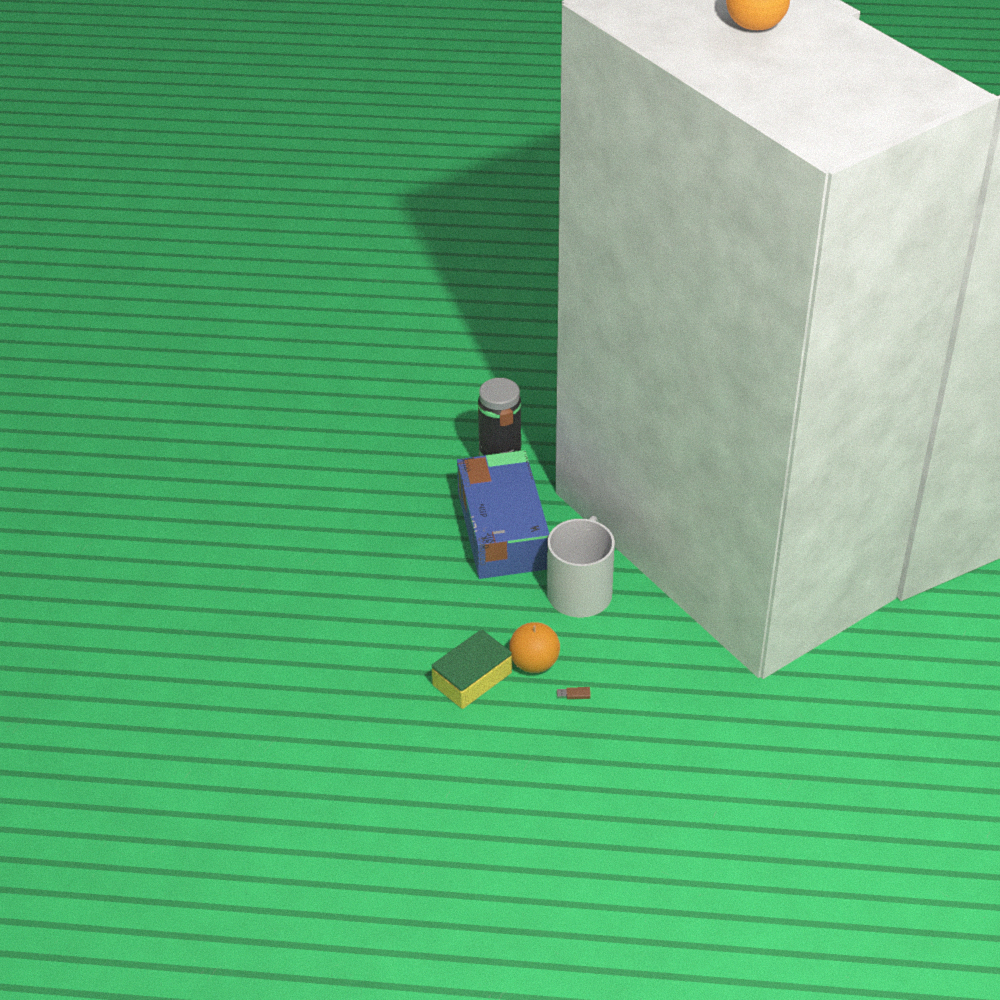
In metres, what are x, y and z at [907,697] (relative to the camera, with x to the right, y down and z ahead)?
(0.516, 0.250, 2.259)

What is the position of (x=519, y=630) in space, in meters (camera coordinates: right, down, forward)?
(0.025, 0.167, 2.276)

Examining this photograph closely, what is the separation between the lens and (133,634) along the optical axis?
7.718ft

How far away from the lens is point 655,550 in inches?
93.21

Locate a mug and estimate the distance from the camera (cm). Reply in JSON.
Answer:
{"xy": [580, 580], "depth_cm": 231.6}

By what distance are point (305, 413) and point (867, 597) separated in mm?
882

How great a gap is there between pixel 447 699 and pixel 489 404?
434mm

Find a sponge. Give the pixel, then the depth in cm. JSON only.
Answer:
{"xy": [471, 668], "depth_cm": 224.9}

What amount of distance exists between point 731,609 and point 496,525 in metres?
0.34

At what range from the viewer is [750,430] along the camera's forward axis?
6.761 feet

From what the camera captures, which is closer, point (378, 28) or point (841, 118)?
point (841, 118)

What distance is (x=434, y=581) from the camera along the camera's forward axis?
7.925ft

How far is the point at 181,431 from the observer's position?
2645 millimetres

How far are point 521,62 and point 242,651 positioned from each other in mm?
1539

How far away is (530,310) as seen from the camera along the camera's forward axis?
9.337 ft

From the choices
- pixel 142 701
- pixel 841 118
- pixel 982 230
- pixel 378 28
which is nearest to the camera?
pixel 841 118

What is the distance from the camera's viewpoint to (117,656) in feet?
7.63

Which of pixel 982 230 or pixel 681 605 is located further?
pixel 681 605

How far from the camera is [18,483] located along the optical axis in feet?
8.42
